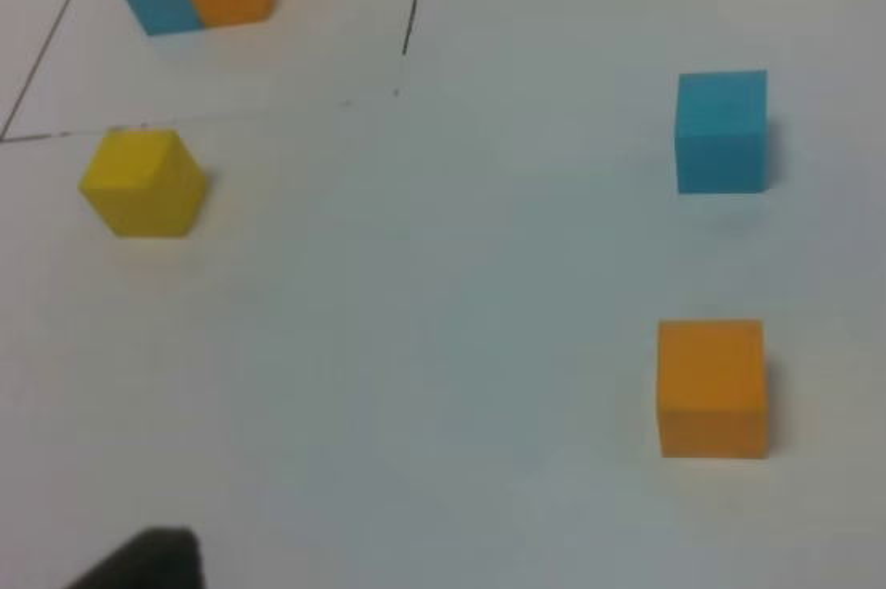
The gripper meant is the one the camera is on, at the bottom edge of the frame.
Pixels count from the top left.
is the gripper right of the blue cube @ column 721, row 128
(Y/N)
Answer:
N
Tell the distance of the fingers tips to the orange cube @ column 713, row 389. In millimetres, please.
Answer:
Around 250 millimetres
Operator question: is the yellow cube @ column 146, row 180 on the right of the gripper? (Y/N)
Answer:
N
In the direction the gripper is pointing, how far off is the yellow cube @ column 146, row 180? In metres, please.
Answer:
Around 0.379 metres
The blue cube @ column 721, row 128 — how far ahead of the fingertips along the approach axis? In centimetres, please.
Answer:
Around 33.5 centimetres
